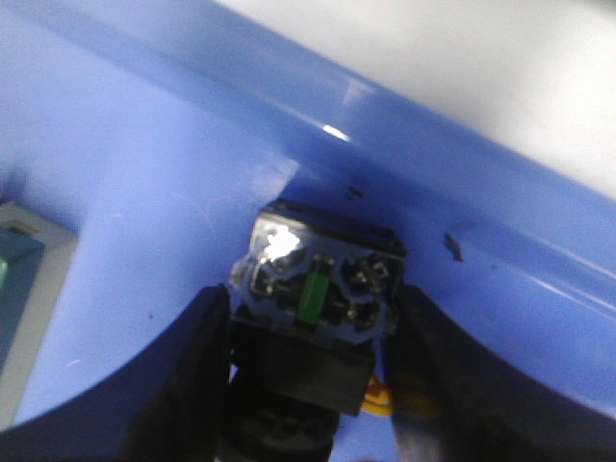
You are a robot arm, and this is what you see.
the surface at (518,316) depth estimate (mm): 137
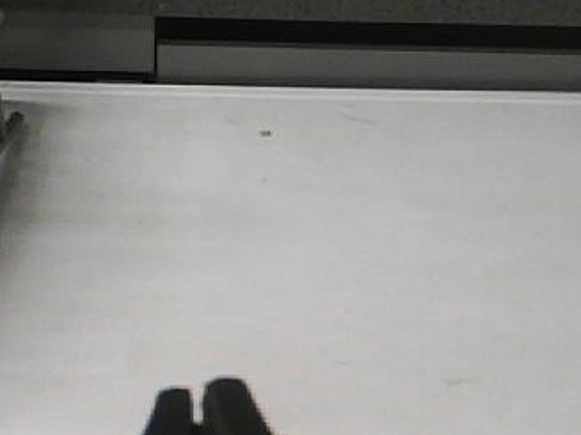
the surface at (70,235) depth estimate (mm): 482
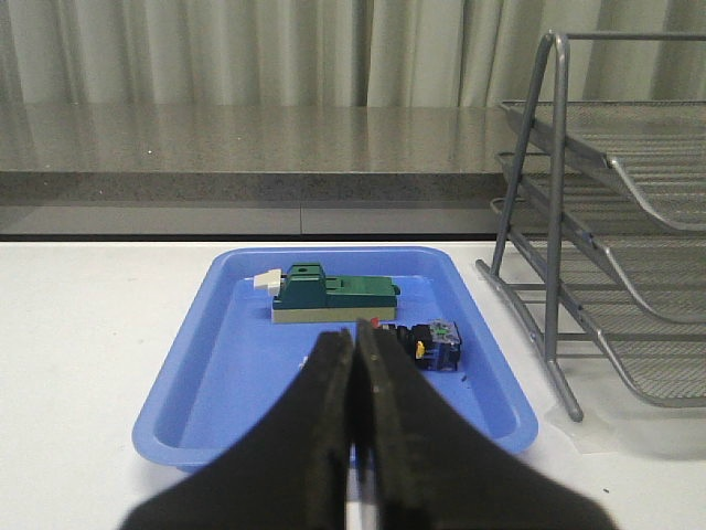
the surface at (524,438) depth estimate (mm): 342
